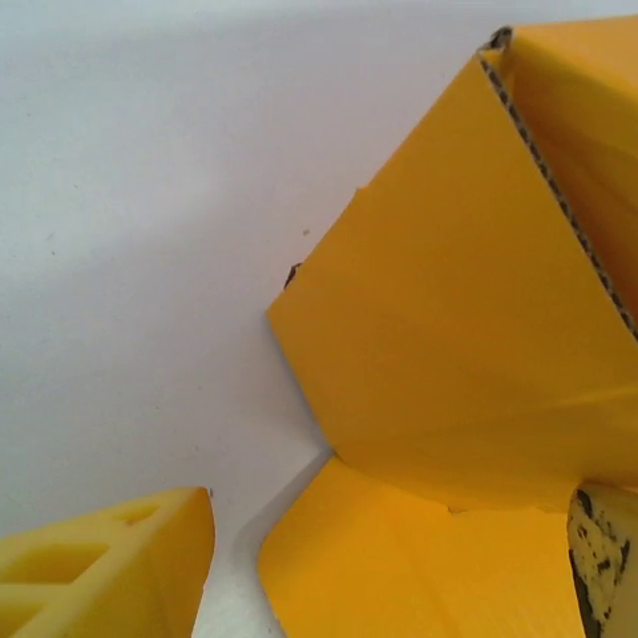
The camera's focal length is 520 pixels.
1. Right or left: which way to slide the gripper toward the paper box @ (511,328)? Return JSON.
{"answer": "right"}
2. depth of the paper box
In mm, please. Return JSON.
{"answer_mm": 74}
